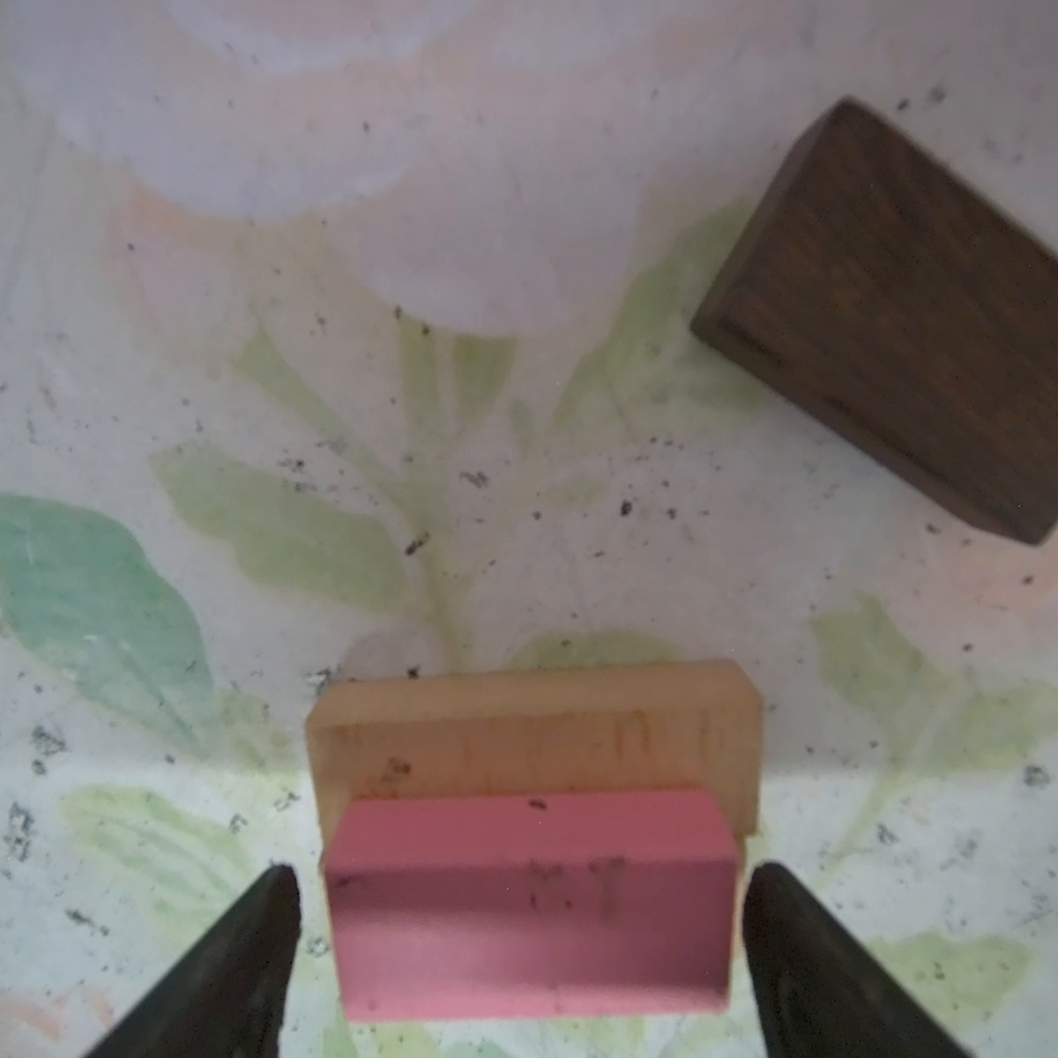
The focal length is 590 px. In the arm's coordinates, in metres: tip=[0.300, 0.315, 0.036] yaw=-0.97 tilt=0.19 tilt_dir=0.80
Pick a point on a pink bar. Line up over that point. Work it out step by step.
Pink bar: pixel (532, 906)
Going straight down, the gripper lands at: (515, 901)
Gap right in the image ≈ 0.003 m
Gap up in the image ≈ 0.005 m
Image right, in the arm's axes = (cos(yaw), sin(yaw)) = (cos(-0.97), sin(-0.97)) = (0.565, -0.825)
Image up, in the arm's axes = (-sin(yaw), cos(yaw)) = (0.825, 0.565)
Move = gap right × image right + gap up × image up = 0.003 × (0.565, -0.825) + 0.005 × (0.825, 0.565) = (0.006, 0.000) m
Goal = tip + move = (0.300, 0.315) + (0.006, 0.000) = (0.306, 0.315) m
Length of the move = √(0.006² + 0.000²) = 0.006 m
Lined up before moving (within 0.02 m)? 0.006 < 0.02, so yes
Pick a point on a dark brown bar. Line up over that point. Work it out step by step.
Dark brown bar: pixel (930, 320)
Going straight down, the gripper lands at: (515, 901)
Gap right in the image ≈ 0.056 m
Gap up in the image ≈ 0.082 m
Image right, in the arm's axes = (cos(yaw), sin(yaw)) = (cos(-0.97), sin(-0.97)) = (0.565, -0.825)
Image up, in the arm's axes = (-sin(yaw), cos(yaw)) = (0.825, 0.565)
Move = gap right × image right + gap up × image up = 0.056 × (0.565, -0.825) + 0.082 × (0.825, 0.565) = (0.099, 0.000) m
Goal = tip + move = (0.300, 0.315) + (0.099, 0.000) = (0.399, 0.315) m
Length of the move = √(0.099² + 0.000²) = 0.099 m
Lined up before moving (within 0.02 m)? 0.099 ≥ 0.02, so no
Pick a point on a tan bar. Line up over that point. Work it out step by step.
Tan bar: pixel (532, 733)
Going straight down, the gripper lands at: (515, 901)
Gap right in the image ≈ 0.002 m
Gap up in the image ≈ 0.023 m
Image right, in the arm's axes = (cos(yaw), sin(yaw)) = (cos(-0.97), sin(-0.97)) = (0.565, -0.825)
Image up, in the arm's axes = (-sin(yaw), cos(yaw)) = (0.825, 0.565)
Move = gap right × image right + gap up × image up = 0.002 × (0.565, -0.825) + 0.023 × (0.825, 0.565) = (0.020, 0.011) m
Goal = tip + move = (0.300, 0.315) + (0.020, 0.011) = (0.320, 0.326) m
Length of the move = √(0.020² + 0.011²) = 0.023 m
Lined up before moving (within 0.02 m)? 0.023 ≥ 0.02, so no
